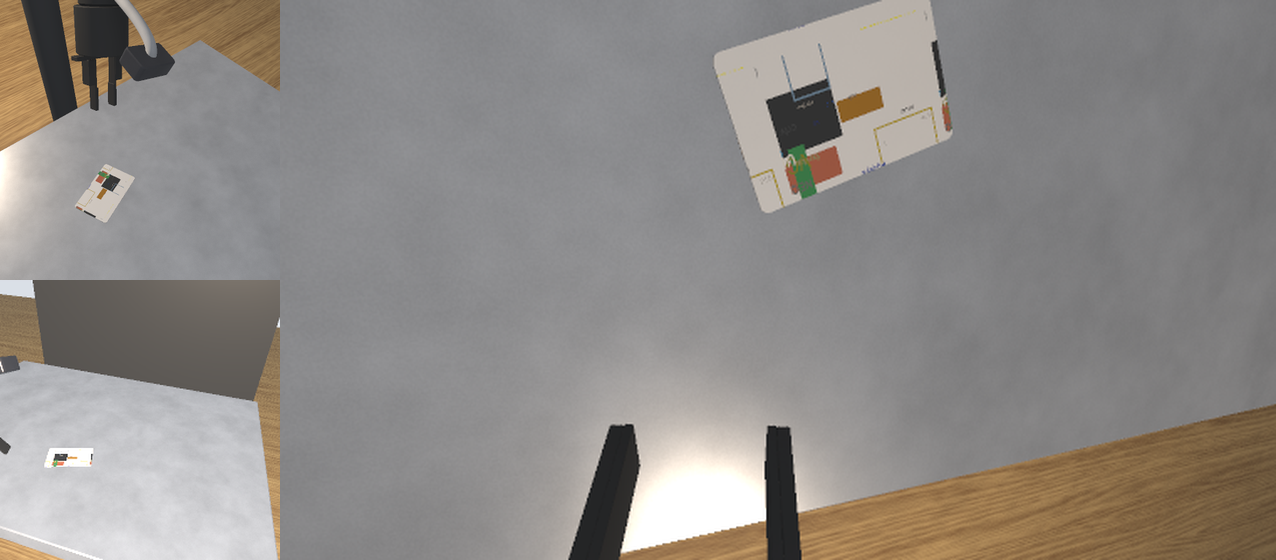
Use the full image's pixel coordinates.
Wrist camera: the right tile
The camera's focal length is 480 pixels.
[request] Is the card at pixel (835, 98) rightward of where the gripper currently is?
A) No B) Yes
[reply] B
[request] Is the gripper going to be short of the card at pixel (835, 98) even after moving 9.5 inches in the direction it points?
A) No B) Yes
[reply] A
